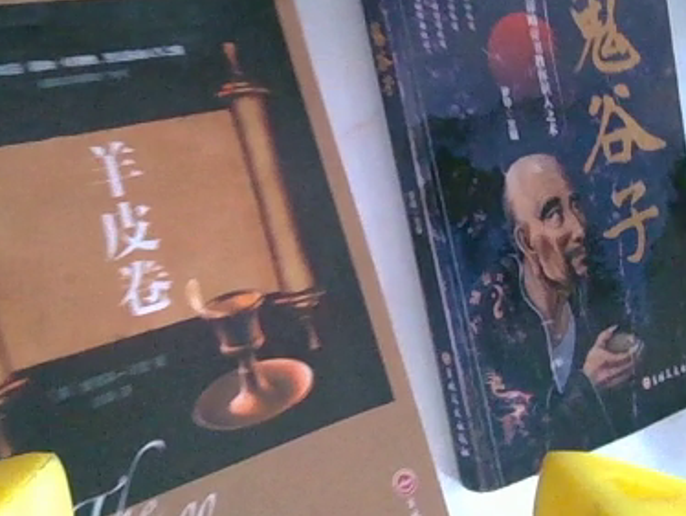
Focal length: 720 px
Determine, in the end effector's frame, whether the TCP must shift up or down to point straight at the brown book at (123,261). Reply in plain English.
To aim directly at the brown book at (123,261), the end effector must shift, in its own frame, down.
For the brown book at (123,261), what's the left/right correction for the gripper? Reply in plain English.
Centering the tool tip on the brown book at (123,261) calls for a sideways translation of 4.9 cm to the left.
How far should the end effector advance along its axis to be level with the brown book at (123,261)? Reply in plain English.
The remaining forward travel before the fingers are even with the brown book at (123,261) is 10.6 cm.
